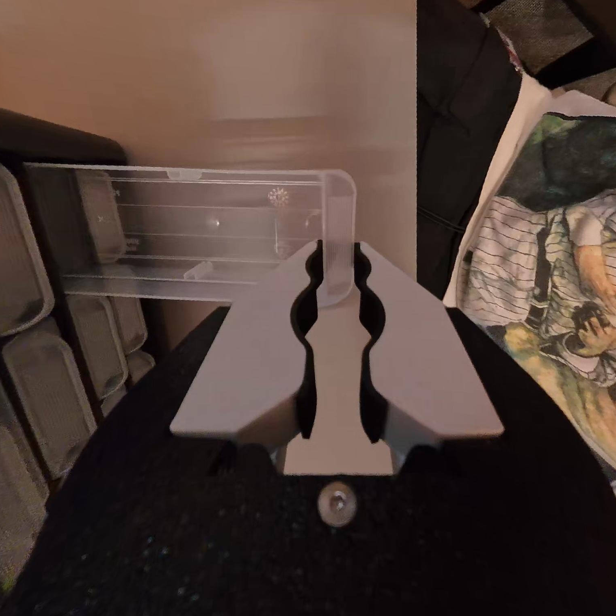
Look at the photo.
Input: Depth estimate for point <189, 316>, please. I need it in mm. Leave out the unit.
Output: 285
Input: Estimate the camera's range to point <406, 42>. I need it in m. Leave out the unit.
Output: 0.234
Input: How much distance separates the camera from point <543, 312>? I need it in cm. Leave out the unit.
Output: 30.5
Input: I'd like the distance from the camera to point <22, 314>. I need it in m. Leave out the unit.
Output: 0.123
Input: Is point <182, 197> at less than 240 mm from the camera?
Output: Yes
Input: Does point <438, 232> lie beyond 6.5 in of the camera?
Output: Yes
